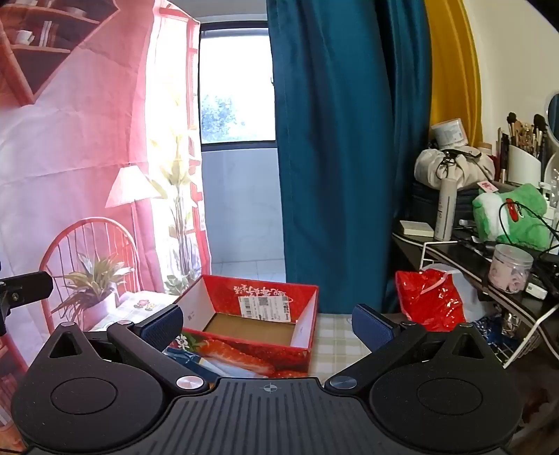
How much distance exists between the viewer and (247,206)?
2.198 metres

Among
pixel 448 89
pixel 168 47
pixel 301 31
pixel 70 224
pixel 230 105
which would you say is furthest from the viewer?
pixel 230 105

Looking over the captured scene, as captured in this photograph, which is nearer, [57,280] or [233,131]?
[57,280]

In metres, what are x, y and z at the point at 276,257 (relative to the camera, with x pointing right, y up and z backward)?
(0.068, -0.117, -2.341)

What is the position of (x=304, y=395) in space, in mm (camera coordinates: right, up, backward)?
(8, -35, -53)

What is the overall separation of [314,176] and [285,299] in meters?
0.304

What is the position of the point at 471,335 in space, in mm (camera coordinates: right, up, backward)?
(71, -31, -66)

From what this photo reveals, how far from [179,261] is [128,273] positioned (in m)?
0.312

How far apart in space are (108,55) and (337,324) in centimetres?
105.0

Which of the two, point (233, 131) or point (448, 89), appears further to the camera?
point (233, 131)

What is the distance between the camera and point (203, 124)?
204.2cm

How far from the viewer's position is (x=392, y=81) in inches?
19.89

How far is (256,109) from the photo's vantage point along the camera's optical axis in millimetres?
2036

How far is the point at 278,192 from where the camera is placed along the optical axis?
2.175 metres

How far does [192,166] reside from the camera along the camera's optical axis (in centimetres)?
111.9

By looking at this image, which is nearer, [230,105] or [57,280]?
[57,280]

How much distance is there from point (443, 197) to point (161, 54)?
3.527 ft

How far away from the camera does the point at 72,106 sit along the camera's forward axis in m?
0.473

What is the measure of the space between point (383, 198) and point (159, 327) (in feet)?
1.854

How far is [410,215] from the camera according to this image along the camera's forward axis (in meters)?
0.704

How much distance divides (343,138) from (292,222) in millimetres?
251

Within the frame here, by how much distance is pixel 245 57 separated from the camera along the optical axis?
73.80 inches

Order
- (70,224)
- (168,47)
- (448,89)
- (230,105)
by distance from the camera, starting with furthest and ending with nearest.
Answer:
(230,105)
(168,47)
(448,89)
(70,224)
